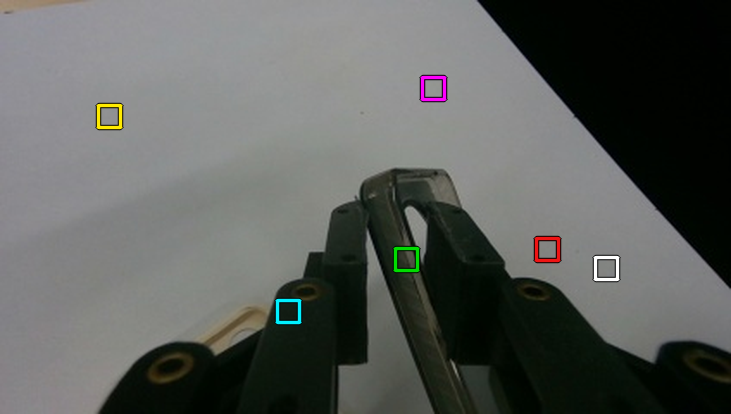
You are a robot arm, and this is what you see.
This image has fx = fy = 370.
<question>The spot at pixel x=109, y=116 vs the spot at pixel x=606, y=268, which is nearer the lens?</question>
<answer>It looks like the spot at pixel x=109, y=116 is nearer.</answer>
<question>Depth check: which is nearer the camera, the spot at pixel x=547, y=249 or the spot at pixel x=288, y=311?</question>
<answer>It looks like the spot at pixel x=288, y=311 is nearer.</answer>
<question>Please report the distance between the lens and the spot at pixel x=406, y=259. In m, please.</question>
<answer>About 0.094m.</answer>
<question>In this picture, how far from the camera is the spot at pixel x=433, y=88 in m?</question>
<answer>The depth is 0.327m.</answer>
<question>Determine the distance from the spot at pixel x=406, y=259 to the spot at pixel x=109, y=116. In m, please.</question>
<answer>~0.210m</answer>
